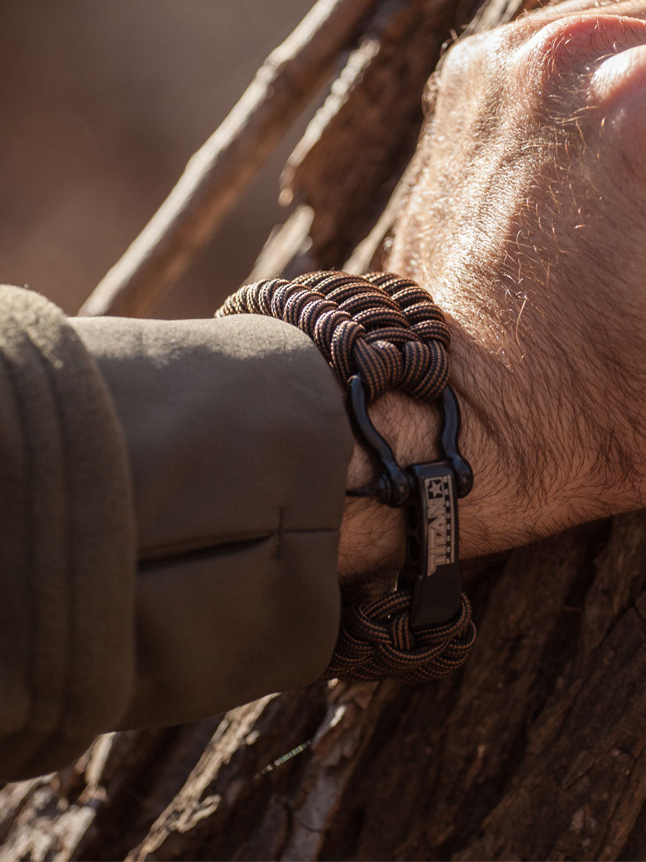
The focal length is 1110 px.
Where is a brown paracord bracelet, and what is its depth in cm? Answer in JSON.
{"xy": [367, 368], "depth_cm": 22.1}
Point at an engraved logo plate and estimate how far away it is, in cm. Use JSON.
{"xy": [439, 521], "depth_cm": 22.0}
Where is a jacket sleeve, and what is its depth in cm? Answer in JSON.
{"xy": [227, 505], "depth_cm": 20.0}
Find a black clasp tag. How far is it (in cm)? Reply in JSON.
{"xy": [422, 508], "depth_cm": 21.8}
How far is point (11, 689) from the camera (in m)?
0.184
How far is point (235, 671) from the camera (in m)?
0.207
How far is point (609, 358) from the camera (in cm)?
23.7
